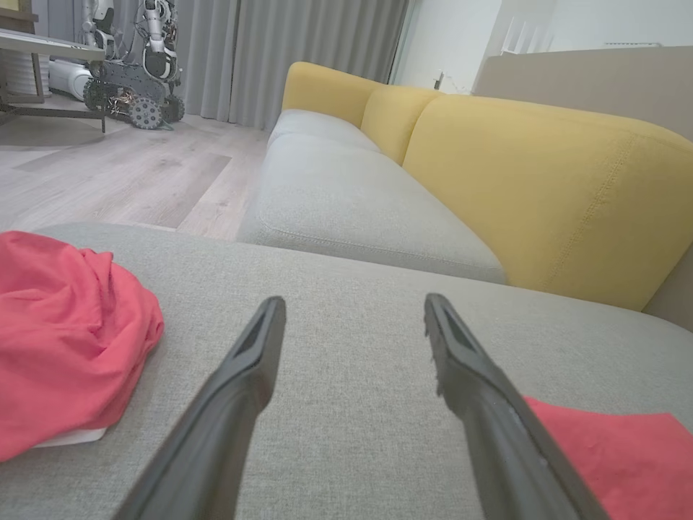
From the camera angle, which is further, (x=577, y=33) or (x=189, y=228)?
(x=577, y=33)

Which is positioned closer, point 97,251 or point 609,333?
point 97,251

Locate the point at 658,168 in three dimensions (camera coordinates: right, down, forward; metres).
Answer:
(0.562, -0.165, 0.616)

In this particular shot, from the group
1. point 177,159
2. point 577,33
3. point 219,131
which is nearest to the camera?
point 577,33

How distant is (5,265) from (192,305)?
5.21 inches

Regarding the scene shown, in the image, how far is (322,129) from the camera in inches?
74.25

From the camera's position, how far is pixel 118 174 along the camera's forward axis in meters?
1.578

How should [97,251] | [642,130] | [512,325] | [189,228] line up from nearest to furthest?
1. [97,251]
2. [512,325]
3. [642,130]
4. [189,228]

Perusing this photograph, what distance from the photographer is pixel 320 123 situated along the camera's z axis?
6.904 ft

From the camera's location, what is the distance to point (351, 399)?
0.260m

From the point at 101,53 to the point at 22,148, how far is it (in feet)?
2.002

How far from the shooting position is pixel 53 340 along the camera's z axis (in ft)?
0.621

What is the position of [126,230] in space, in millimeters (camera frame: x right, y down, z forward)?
(-276, -37, 446)

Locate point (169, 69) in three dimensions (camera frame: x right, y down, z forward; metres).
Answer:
(-1.227, -1.319, 2.485)

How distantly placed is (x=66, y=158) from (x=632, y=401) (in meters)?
2.096

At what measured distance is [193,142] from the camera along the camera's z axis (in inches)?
94.89

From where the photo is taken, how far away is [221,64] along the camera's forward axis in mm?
3219

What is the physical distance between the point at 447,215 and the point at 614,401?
686 millimetres

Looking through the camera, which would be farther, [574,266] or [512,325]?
[574,266]

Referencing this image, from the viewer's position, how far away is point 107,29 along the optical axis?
9.135 ft

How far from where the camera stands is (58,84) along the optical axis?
2711mm

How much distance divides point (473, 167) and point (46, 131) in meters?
2.172

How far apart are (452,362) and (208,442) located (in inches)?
2.02
